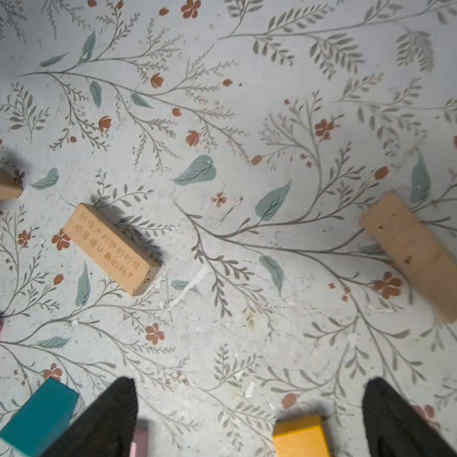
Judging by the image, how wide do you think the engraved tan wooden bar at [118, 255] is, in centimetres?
~2.8 centimetres
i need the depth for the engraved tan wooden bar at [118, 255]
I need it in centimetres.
~21.4 centimetres
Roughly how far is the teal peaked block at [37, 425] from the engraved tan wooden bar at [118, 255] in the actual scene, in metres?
~0.121 metres
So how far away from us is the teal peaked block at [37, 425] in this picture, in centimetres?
~20.7 centimetres
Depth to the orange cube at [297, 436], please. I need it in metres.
~0.178 metres
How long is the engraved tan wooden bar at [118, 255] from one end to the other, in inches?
~3.1 inches
